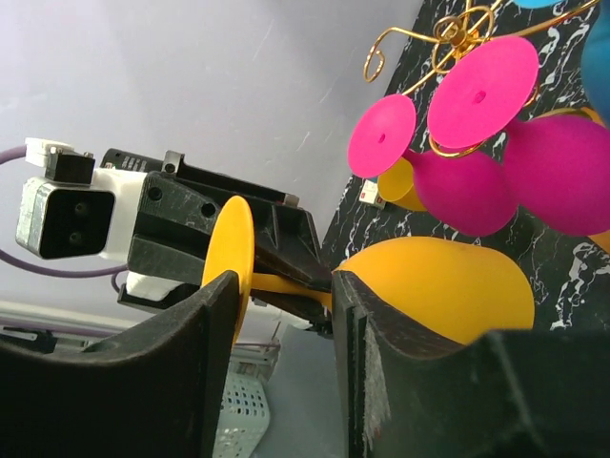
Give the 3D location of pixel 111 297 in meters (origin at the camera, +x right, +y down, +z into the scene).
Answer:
(-0.429, 0.143, 0.825)

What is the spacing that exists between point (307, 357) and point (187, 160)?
1.726 ft

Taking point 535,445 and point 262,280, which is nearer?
point 535,445

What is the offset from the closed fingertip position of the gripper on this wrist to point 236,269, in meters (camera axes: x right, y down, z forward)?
(-0.020, -0.002, 0.001)

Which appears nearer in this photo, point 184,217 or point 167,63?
point 184,217

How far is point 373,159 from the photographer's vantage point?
314 millimetres

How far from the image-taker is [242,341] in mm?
992

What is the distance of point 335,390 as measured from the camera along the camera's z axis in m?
0.77

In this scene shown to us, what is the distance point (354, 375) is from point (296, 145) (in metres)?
0.86

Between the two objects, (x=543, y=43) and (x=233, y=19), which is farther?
(x=233, y=19)

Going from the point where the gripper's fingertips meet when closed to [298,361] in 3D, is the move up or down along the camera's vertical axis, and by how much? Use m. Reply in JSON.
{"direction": "down", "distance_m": 0.296}

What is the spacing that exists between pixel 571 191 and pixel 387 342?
0.27m

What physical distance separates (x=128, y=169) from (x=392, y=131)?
20.9 centimetres

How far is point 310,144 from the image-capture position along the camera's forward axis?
0.93 metres

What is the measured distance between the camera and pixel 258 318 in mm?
999

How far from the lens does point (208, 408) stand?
0.09 m

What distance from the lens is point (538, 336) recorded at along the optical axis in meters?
0.03

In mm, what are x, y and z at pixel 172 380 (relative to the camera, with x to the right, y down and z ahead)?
(-23, 26, 65)

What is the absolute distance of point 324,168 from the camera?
3.163 feet

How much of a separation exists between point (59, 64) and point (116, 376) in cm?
82.7

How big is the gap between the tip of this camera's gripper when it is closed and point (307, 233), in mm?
84

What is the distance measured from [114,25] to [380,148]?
650 mm

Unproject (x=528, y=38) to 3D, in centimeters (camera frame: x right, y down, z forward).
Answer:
(37.8, -32.8, 62.8)

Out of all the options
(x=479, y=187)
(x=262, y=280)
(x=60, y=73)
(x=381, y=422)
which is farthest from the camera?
(x=60, y=73)

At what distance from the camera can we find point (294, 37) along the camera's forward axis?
839 millimetres

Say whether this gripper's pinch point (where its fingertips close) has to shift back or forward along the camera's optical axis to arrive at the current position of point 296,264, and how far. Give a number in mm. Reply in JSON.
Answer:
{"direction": "forward", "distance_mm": 33}

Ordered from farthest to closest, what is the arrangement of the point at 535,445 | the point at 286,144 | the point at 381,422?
the point at 286,144
the point at 381,422
the point at 535,445
